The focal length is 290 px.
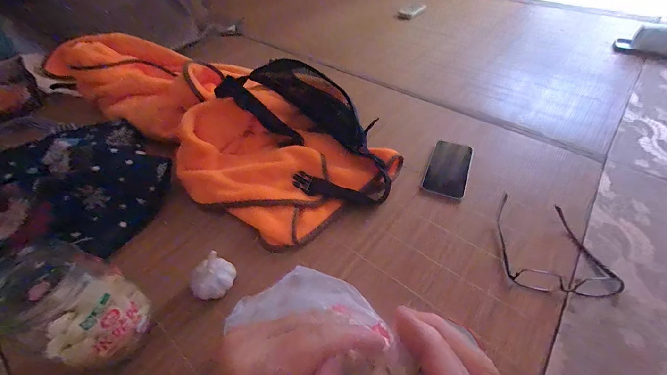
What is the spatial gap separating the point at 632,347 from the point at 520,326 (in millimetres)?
121

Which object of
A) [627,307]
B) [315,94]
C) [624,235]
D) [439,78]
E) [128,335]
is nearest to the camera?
[128,335]

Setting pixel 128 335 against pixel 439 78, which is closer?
pixel 128 335

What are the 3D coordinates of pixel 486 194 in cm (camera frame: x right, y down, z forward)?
(25.8, 1.2, 49.5)

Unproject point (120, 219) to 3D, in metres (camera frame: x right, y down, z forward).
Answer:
(-0.350, 0.053, 0.480)

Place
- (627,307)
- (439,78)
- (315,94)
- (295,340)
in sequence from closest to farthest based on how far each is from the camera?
(295,340) < (627,307) < (315,94) < (439,78)

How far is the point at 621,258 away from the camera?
411 millimetres

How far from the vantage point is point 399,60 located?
89.0cm

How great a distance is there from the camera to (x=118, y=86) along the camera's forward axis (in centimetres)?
70.5

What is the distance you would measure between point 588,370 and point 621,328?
0.079m

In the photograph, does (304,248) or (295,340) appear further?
(304,248)

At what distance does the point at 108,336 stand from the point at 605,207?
711 mm

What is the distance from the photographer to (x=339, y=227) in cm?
46.0

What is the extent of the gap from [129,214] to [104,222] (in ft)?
0.129

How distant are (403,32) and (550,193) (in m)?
0.781

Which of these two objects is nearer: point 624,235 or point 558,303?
point 558,303

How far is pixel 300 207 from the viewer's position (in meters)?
0.472

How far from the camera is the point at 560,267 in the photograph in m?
0.407

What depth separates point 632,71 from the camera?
785mm

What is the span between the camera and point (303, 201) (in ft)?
1.577

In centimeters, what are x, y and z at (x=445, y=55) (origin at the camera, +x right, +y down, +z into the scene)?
(34.0, -40.0, 88.8)

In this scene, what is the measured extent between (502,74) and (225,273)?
84.8 cm

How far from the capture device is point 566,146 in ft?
1.878
